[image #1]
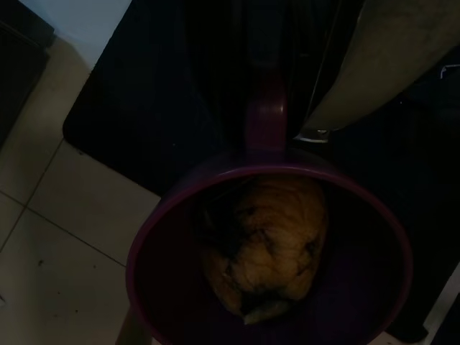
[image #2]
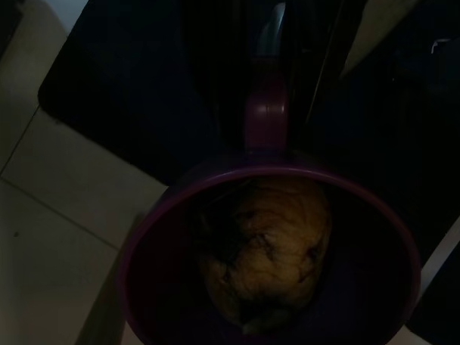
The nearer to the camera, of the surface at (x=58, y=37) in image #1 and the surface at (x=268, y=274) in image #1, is the surface at (x=268, y=274) in image #1.
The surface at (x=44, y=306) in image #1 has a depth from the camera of 58.5 cm.
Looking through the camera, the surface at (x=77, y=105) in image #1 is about 57.6 cm away.
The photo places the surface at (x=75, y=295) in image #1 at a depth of 58.5 cm.
